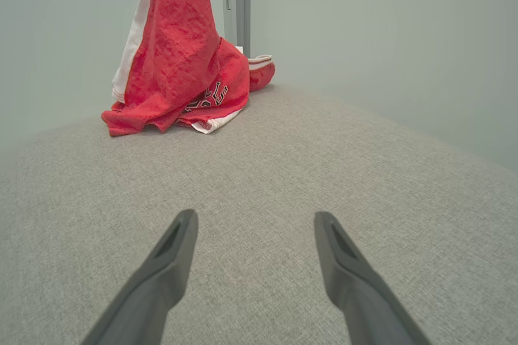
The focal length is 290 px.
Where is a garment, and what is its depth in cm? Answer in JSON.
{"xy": [181, 64], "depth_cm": 32.2}
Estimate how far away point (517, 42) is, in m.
0.453
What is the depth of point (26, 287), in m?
0.207
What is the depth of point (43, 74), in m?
0.684
